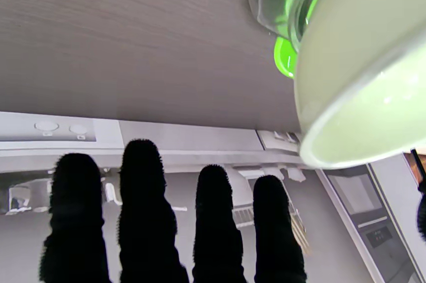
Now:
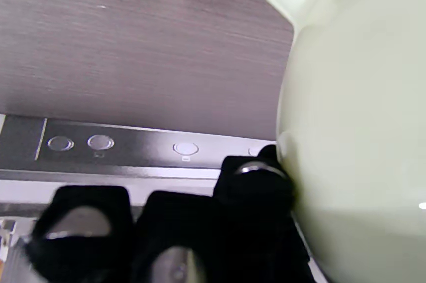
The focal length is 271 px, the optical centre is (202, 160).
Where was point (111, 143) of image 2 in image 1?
out of view
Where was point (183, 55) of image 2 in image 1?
out of view
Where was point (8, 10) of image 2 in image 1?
out of view
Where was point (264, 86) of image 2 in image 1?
out of view
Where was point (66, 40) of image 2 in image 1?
out of view
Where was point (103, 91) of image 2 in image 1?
out of view
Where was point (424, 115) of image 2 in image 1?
out of view
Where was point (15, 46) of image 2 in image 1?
out of view
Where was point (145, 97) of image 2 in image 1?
out of view
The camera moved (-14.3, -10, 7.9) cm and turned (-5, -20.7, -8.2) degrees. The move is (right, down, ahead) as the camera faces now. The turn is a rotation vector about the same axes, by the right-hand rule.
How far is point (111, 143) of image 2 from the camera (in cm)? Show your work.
In image 1: out of view, so can't triangulate
Estimated depth ≈ 31.8 cm
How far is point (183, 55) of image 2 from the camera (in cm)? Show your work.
In image 1: out of view, so can't triangulate
Estimated depth ≈ 17.7 cm
